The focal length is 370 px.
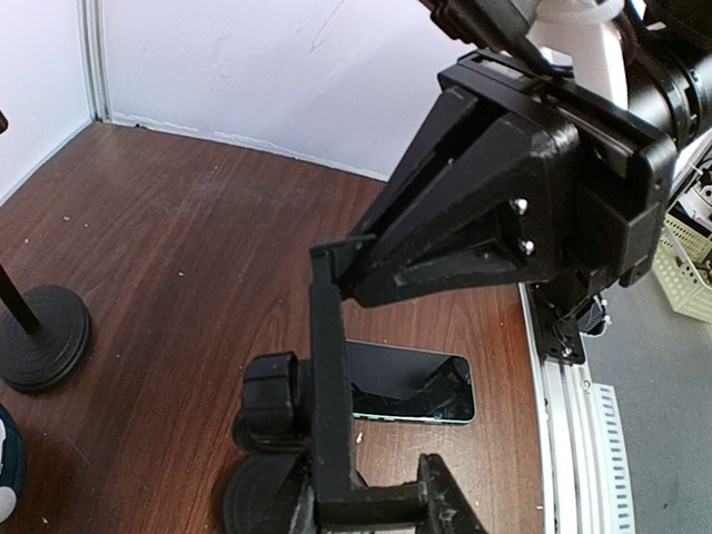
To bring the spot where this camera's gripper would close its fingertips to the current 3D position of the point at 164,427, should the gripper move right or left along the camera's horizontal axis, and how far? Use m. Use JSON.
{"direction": "left", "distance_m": 0.161}

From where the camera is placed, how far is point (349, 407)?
8.3 centimetres

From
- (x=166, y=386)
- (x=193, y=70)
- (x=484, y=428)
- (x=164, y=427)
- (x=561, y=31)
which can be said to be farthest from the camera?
(x=193, y=70)

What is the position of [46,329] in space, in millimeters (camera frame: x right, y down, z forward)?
(-286, 46, 250)

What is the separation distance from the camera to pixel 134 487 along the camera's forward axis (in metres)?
0.21

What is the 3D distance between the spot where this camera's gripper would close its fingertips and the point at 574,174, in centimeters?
10.4

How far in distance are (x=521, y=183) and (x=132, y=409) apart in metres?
0.31

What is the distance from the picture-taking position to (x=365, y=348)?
0.34m

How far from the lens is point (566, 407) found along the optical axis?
14.04 inches

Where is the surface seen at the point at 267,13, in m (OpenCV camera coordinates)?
(-0.136, -0.368, 0.420)

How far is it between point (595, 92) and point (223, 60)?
552 mm

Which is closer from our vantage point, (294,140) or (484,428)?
(484,428)

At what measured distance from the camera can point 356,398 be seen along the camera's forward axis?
30.8 cm

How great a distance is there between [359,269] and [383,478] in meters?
0.22

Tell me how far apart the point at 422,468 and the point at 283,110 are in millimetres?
563

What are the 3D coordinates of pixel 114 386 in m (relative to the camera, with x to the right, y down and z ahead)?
(-0.213, 0.091, 0.259)

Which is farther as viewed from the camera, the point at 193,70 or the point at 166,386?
the point at 193,70

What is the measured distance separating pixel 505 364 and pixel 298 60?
19.00 inches

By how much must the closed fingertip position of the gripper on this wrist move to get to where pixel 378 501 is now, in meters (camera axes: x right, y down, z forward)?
(0.002, -0.007, -0.025)

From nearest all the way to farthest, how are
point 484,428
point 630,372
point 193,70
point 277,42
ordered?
point 484,428, point 630,372, point 277,42, point 193,70

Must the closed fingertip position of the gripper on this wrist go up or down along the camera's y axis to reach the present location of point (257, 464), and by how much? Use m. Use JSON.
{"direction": "down", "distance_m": 0.087}

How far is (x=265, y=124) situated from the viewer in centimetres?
55.3

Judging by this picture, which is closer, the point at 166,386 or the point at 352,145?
the point at 166,386

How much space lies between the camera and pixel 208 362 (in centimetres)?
30.0

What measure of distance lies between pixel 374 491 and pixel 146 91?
2.255 feet

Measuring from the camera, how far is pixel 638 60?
9.7cm

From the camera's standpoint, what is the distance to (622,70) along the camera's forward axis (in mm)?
79
